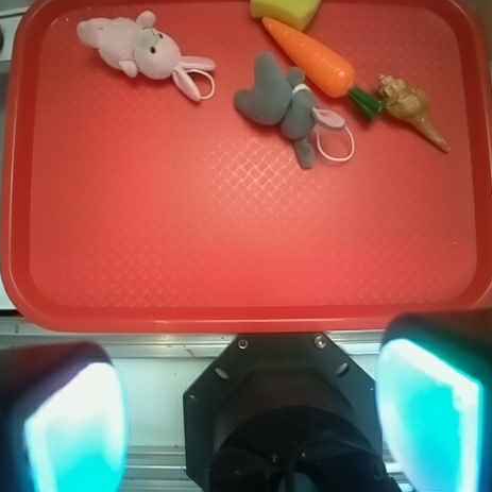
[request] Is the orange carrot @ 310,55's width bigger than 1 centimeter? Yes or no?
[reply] yes
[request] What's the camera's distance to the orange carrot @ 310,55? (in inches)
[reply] 10.6 inches
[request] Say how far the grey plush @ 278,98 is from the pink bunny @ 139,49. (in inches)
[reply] 4.4 inches
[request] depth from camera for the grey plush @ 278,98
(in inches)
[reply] 9.9 inches
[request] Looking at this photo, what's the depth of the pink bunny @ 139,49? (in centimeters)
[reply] 25.6 centimeters
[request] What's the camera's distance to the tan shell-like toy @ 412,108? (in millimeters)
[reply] 270 millimeters
